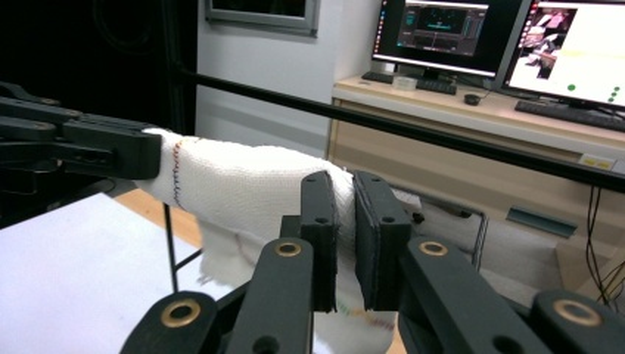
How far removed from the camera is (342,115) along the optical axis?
110.7cm

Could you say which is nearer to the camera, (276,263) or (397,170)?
(276,263)

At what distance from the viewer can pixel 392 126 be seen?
1.021m

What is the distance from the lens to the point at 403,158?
141.8 cm

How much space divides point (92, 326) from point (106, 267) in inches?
4.30

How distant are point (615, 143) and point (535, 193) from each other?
276mm

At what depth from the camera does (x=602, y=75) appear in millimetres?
1218

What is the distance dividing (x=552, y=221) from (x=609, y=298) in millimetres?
332

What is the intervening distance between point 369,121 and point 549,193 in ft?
2.409

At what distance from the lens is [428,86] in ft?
4.802

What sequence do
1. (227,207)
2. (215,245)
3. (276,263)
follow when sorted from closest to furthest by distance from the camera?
1. (276,263)
2. (227,207)
3. (215,245)

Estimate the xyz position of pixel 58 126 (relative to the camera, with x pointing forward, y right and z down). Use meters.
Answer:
(0.158, -0.126, -0.025)

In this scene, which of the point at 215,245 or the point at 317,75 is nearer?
the point at 215,245

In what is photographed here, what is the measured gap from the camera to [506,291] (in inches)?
55.14

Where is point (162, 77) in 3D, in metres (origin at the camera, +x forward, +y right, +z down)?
(1.479, -0.691, -0.460)

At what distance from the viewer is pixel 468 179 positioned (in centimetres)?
130.6

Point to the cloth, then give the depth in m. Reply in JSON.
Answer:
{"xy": [243, 183], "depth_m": 0.127}

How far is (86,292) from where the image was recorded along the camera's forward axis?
1.454 feet
